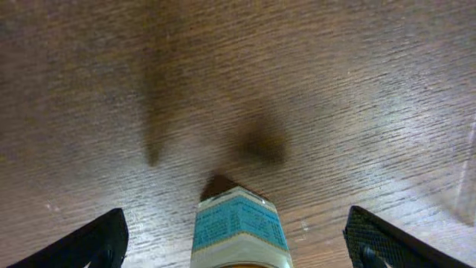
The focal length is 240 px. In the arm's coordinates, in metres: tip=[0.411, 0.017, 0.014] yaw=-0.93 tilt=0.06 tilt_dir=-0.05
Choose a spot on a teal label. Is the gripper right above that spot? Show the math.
Teal label: at (236, 216)
Where the gripper would land: (236, 220)
Gap right in the image ≈ 0.000 m
Gap up in the image ≈ 0.001 m
Image right, in the arm's axes = (cos(yaw), sin(yaw)) = (cos(-0.93), sin(-0.93)) = (0.598, -0.802)
Image up, in the arm's axes = (-sin(yaw), cos(yaw)) = (0.802, 0.598)
Move = gap right × image right + gap up × image up = 0.000 × (0.598, -0.802) + 0.001 × (0.802, 0.598) = (0.001, 0.001) m
New position = tip + move = (0.411, 0.017) + (0.001, 0.001) = (0.412, 0.018) m
Distance to move = √(0.001² + 0.001²) = 0.001 m
Lined up (within 0.02 m)? 0.001 < 0.02, so yes
